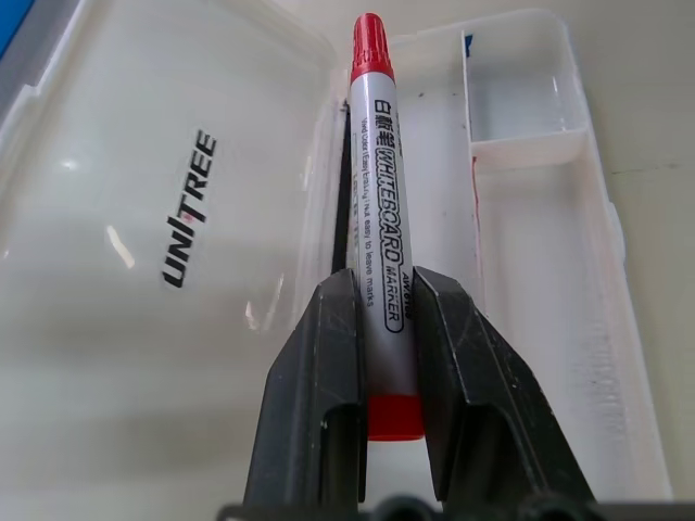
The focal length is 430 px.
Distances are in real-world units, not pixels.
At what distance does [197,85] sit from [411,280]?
4.05 inches

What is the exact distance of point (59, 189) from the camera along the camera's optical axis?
0.107m

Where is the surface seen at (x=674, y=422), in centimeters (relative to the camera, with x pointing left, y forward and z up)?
(-8.7, 11.1, -4.2)

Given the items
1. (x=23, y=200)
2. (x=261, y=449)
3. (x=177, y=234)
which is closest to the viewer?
(x=261, y=449)

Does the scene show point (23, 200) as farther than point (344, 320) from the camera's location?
Yes

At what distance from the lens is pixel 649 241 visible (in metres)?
0.132

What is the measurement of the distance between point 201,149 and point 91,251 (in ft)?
0.158

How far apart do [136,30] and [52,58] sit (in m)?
0.029

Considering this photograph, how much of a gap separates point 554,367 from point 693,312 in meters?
0.042

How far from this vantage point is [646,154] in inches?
5.69

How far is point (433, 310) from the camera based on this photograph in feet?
0.251

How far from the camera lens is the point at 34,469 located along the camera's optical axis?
3.52 inches

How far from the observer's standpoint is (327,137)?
0.174 m

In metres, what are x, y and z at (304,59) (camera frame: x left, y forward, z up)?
(0.018, 0.183, 0.088)

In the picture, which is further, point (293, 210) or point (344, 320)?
point (293, 210)

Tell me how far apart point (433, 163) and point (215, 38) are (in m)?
0.091

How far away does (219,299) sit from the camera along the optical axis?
0.419ft

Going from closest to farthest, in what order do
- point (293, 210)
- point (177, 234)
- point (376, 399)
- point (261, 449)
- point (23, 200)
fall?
1. point (261, 449)
2. point (376, 399)
3. point (23, 200)
4. point (177, 234)
5. point (293, 210)

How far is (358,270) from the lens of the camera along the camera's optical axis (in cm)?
9.4

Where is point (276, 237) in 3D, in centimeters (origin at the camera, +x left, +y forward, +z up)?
(2.4, 14.7, 0.9)

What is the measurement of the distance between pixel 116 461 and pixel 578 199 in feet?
0.507

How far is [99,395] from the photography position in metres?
0.101

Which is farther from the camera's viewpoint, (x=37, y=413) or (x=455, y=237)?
(x=455, y=237)
